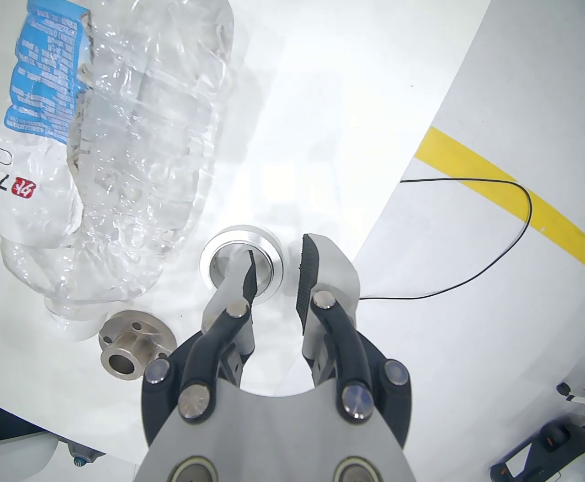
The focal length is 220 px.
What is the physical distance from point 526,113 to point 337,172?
3.188ft

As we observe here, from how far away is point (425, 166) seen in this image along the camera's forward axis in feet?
2.139

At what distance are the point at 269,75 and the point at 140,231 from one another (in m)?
0.097

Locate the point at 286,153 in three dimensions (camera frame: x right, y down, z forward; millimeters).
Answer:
(-2, -45, 119)

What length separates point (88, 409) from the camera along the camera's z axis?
0.619 ft

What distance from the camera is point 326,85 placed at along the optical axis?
0.109 m

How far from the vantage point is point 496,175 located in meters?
0.678

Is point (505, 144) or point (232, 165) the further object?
point (505, 144)

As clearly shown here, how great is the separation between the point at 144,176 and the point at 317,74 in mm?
95

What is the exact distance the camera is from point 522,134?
0.656 meters

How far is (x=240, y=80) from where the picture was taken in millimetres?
108

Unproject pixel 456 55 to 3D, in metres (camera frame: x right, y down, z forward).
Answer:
(0.086, -0.094, 0.105)

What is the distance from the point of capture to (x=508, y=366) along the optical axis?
90.8cm

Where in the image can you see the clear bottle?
[136, 115]

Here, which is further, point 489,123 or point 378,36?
point 489,123

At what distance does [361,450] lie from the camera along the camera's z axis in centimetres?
4.7

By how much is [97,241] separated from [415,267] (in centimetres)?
84.5

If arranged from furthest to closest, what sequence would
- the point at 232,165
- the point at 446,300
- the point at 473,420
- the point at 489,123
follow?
the point at 473,420, the point at 446,300, the point at 489,123, the point at 232,165
